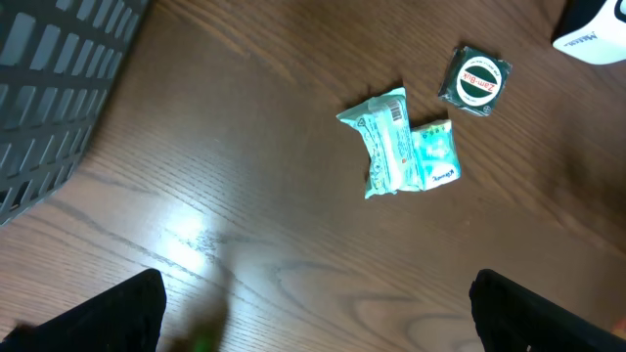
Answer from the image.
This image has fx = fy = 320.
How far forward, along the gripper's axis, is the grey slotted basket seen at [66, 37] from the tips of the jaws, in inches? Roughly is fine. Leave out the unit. 6
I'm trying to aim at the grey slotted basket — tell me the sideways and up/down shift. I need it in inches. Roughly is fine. 6 to the left and 3 up
